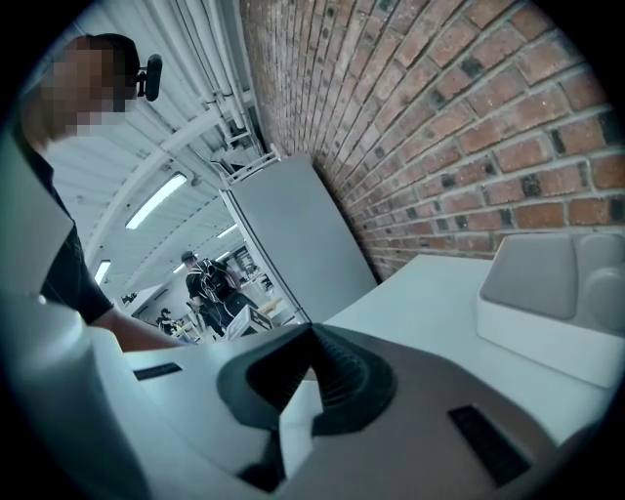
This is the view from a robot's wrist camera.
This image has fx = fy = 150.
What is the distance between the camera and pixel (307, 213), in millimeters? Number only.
822
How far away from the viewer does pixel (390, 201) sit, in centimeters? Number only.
52.3
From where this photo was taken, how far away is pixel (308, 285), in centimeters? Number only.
84.0
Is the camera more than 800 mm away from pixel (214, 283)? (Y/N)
Y
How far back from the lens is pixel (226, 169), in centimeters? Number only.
193.7
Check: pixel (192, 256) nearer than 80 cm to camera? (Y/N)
N
